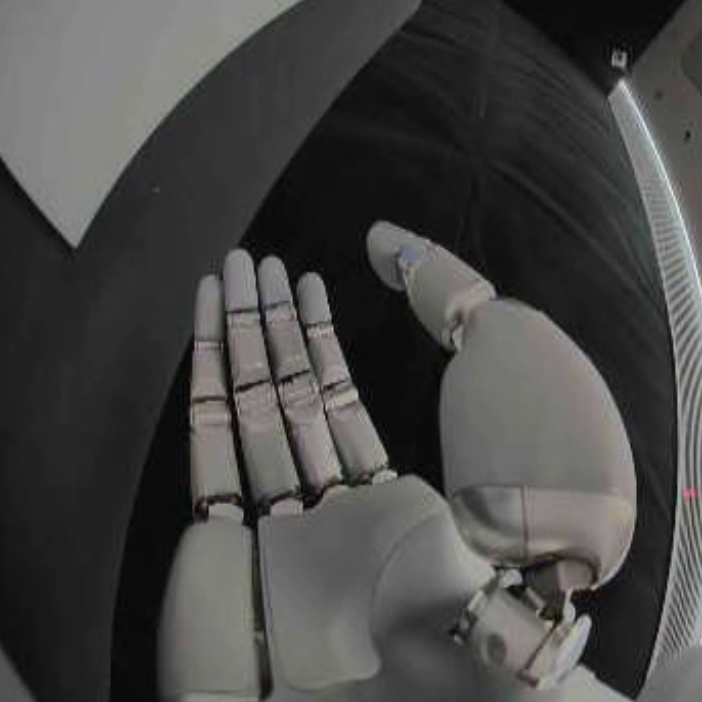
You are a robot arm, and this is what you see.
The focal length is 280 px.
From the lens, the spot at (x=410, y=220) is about 29.0in away.
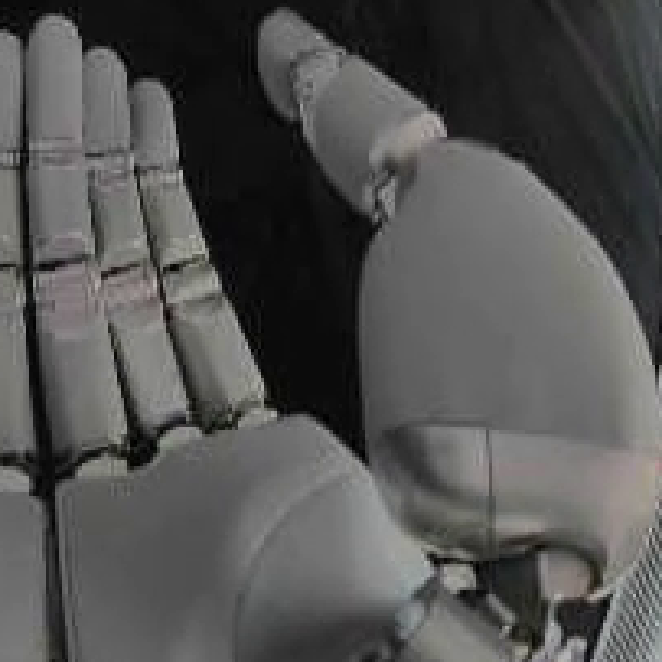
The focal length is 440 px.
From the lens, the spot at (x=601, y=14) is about 50.7in away.
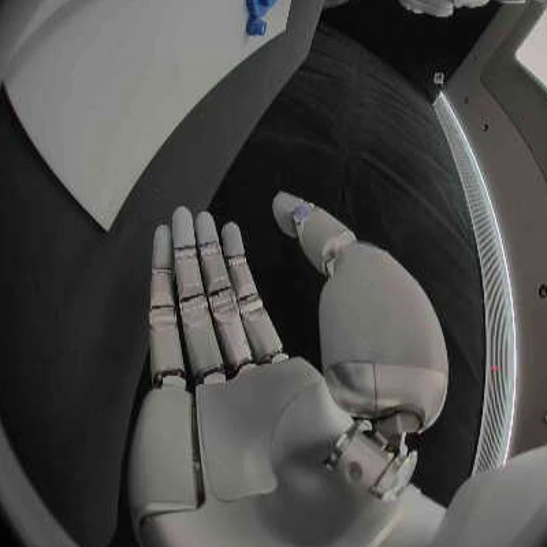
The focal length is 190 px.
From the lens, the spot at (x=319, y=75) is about 39.4in away.
